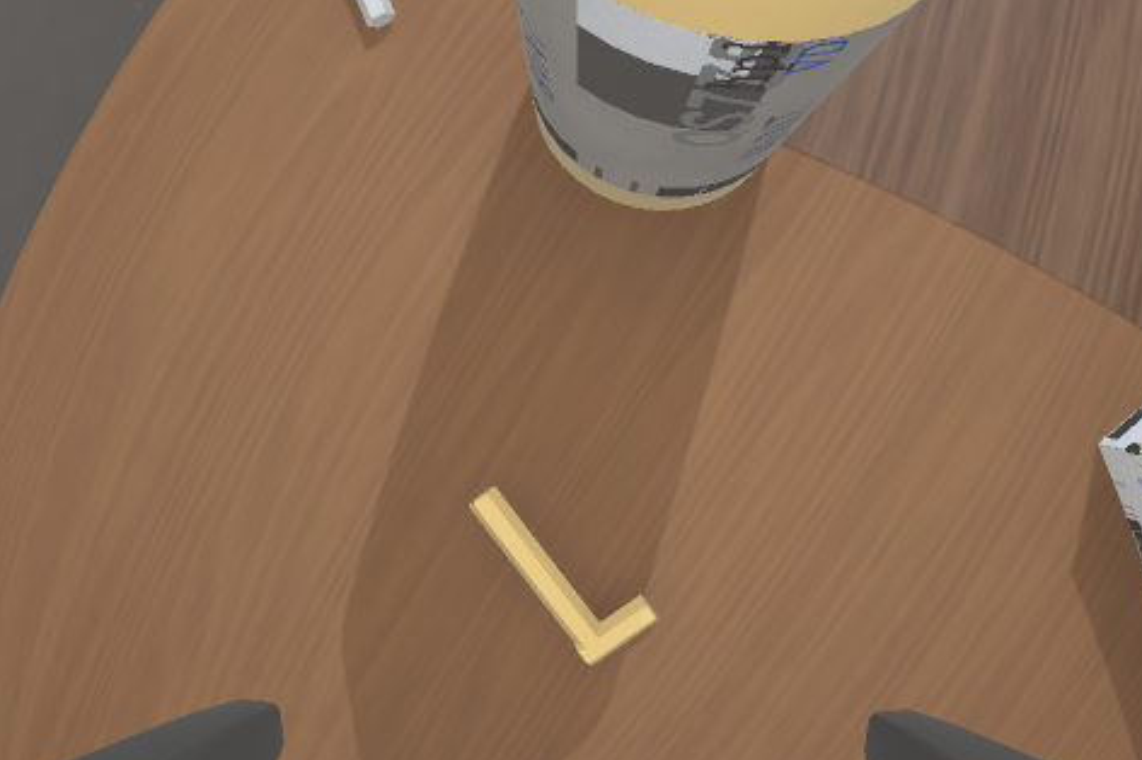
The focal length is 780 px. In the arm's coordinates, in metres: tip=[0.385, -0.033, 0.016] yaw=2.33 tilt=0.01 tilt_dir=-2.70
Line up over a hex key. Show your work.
Hex key: pixel (557, 586)
Where the gripper would land: (575, 584)
Error right in the picture ≈ -0.004 m
Error up in the picture ≈ 0.001 m
Picture right, in the arm's axes = (cos(yaw), sin(yaw)) = (cos(2.33), sin(2.33)) = (-0.688, 0.725)
Picture up, in the arm's axes = (-sin(yaw), cos(yaw)) = (-0.725, -0.688)
Move = error right × picture right + error up × picture up = -0.004 × (-0.688, 0.725) + 0.001 × (-0.725, -0.688) = (0.002, -0.004) m
Goal = tip + move = (0.385, -0.033) + (0.002, -0.004) = (0.387, -0.037) m
Distance to move = √(0.002² + (-0.004)²) = 0.004 m
Lined up before moving (within 0.02 m)? 0.004 < 0.02, so yes
